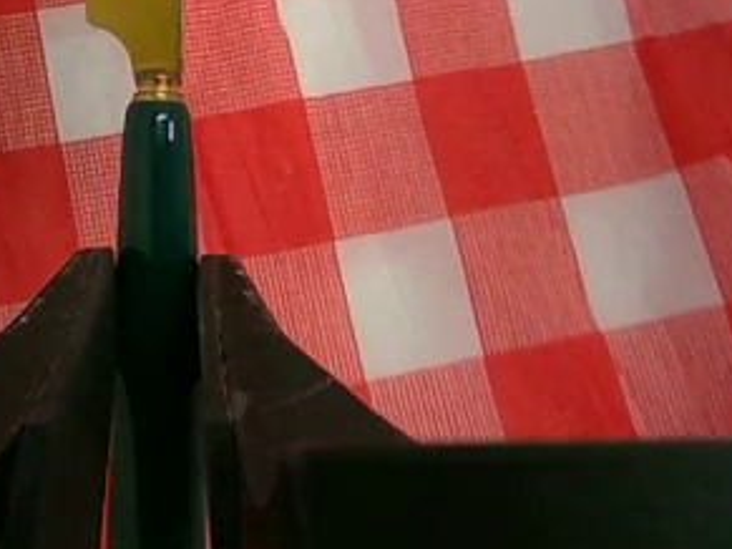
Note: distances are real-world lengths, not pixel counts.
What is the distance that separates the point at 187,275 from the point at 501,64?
0.119m

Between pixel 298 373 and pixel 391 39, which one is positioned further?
pixel 391 39

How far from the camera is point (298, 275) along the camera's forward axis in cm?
22.1

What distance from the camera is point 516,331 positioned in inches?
9.05

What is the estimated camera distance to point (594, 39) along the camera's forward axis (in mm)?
238

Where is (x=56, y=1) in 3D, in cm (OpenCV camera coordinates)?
(-7.0, -6.2, 21.1)

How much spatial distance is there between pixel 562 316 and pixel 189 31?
106 millimetres

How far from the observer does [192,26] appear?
0.218 metres

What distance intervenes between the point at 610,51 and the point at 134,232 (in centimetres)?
14.2

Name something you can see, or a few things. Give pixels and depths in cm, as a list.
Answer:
- knife [137,3]: 14.7 cm

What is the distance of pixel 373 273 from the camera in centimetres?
22.4

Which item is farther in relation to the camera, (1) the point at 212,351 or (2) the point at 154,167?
(2) the point at 154,167

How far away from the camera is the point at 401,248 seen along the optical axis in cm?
22.6

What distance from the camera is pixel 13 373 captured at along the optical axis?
0.303 feet

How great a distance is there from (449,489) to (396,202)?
193 mm

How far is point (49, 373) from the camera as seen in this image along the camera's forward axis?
3.65 inches

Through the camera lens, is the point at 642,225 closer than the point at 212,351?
No

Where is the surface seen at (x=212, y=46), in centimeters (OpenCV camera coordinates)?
(-3.5, -5.2, 21.9)
